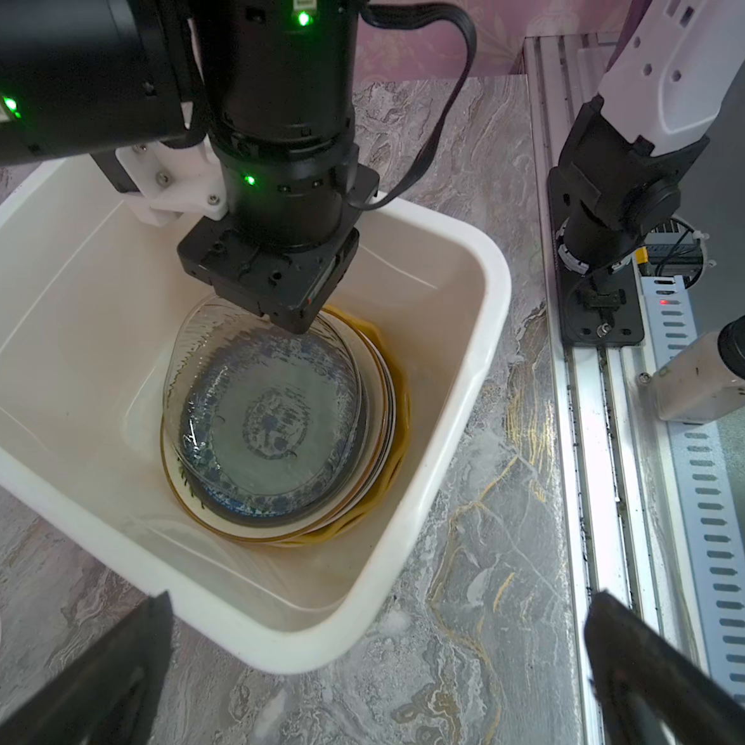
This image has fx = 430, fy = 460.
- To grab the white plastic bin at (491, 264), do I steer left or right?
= right
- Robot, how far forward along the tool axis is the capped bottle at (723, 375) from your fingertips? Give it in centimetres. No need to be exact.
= 19
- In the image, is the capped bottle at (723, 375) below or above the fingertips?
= above
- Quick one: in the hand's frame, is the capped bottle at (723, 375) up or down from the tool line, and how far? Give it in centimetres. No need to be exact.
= down by 4
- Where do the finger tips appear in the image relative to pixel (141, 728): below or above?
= above
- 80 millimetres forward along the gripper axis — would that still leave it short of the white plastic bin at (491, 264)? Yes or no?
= yes
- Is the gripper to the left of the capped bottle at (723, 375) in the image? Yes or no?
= yes
